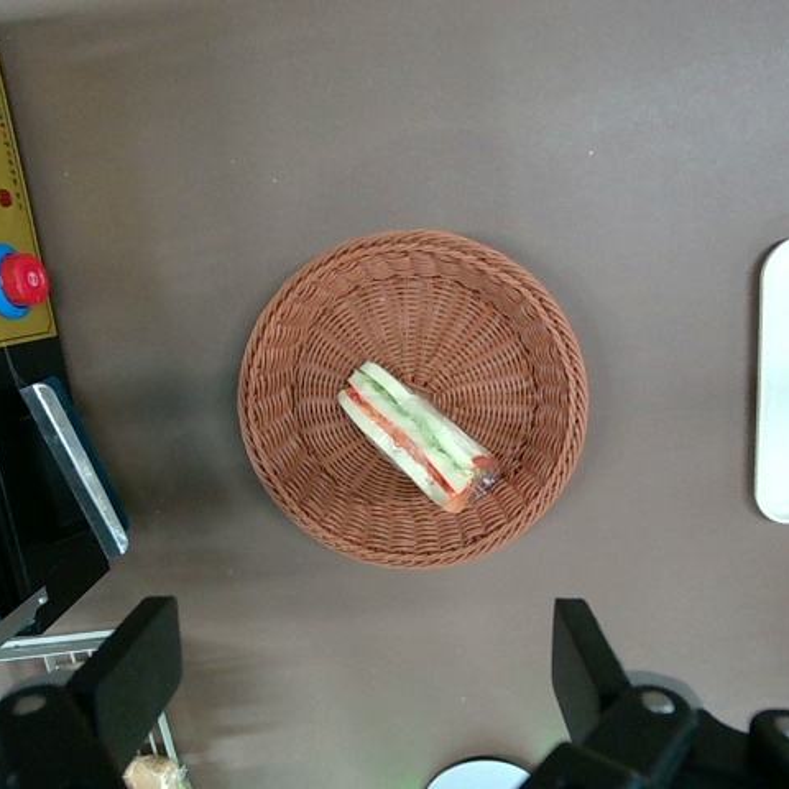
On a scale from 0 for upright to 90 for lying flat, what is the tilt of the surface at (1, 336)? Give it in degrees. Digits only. 1
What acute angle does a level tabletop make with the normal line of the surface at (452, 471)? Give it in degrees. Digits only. 52
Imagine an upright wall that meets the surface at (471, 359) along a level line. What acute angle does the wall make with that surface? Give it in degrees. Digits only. 88
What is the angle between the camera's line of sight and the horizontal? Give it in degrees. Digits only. 75
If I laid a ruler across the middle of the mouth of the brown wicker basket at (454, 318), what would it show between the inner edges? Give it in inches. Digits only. 10.7
